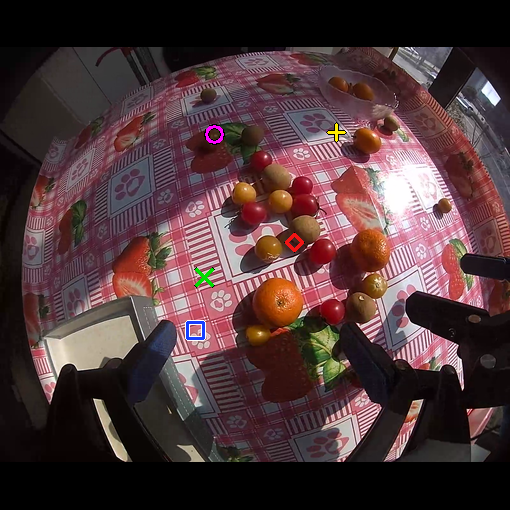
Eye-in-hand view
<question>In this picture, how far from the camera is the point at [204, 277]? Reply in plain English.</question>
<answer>17.7 centimetres.</answer>
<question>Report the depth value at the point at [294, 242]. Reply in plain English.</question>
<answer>Roughly 17.9 centimetres from the viewpoint.</answer>
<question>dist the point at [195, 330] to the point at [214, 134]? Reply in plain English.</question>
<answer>About 20.8 centimetres.</answer>
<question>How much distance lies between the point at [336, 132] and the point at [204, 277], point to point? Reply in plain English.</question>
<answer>Around 24.1 centimetres, point to point.</answer>
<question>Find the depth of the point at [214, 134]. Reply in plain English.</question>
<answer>18.3 centimetres, roughly.</answer>
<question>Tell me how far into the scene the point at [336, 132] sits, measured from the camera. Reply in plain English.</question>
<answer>Estimated at 19.9 centimetres.</answer>
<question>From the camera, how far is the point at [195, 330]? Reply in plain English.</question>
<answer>I'd say 16.8 centimetres.</answer>
